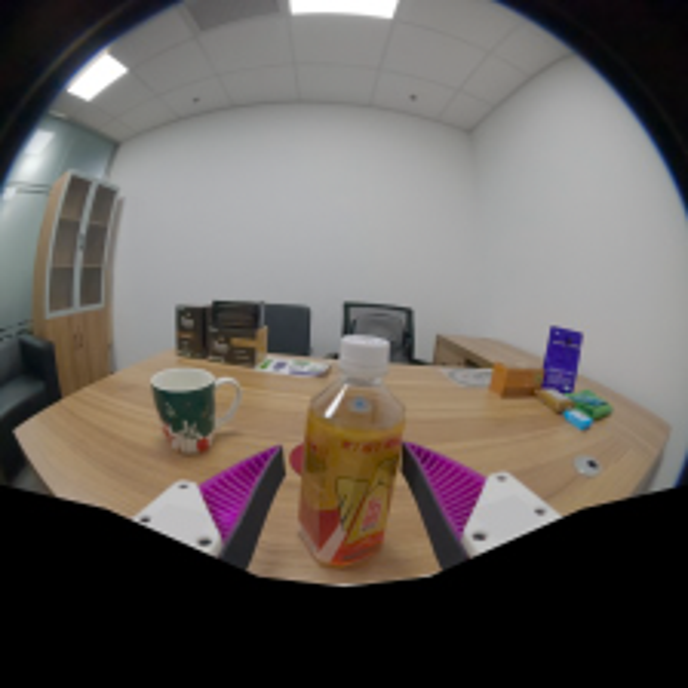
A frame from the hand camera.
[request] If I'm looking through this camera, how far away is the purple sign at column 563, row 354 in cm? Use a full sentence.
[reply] From the lens, the purple sign at column 563, row 354 is about 57.0 centimeters away.
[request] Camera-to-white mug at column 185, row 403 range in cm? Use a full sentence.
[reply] The z-distance from the camera to the white mug at column 185, row 403 is 25.5 centimeters.
